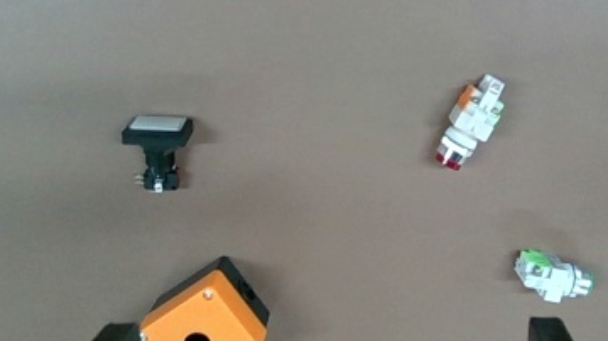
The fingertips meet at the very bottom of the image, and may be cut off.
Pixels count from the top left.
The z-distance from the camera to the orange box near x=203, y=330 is 51.5 cm.
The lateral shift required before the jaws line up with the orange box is 13.0 cm to the left.
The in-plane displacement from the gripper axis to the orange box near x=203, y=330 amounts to 13.0 cm to the left and 15.9 cm down.
